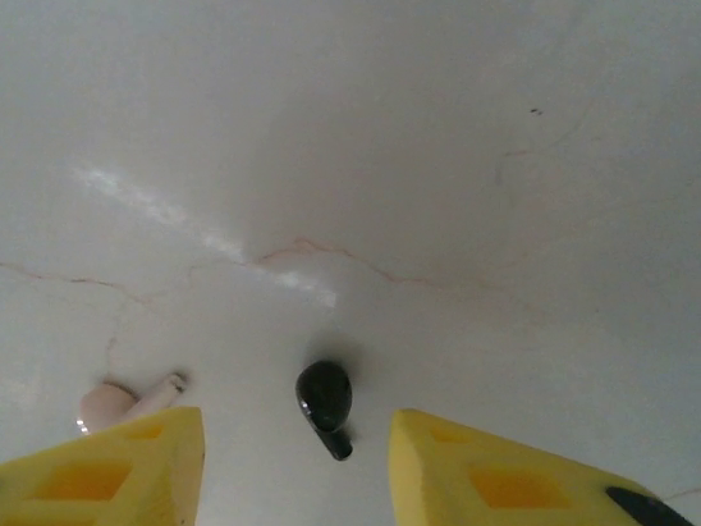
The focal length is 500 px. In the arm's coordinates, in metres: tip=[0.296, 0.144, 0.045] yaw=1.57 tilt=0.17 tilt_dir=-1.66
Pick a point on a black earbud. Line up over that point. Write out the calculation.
Black earbud: at (324, 385)
Spot straight below the gripper: (317, 336)
Offset right in the image ≈ 0.002 m
Offset up in the image ≈ -0.008 m
Image right, in the arm's axes = (cos(yaw), sin(yaw)) = (cos(1.57), sin(1.57)) = (0.001, 1.000)
Image up, in the arm's axes = (-sin(yaw), cos(yaw)) = (-1.000, 0.001)
Move = offset right × image right + offset up × image up = 0.002 × (0.001, 1.000) + (-0.008) × (-1.000, 0.001) = (0.008, 0.002) m
Goal = tip + move = (0.296, 0.144) + (0.008, 0.002) = (0.304, 0.146) m
Distance to move = √(0.008² + 0.002²) = 0.008 m
Lined up already (within 0.02 m)? 0.008 < 0.02, so yes
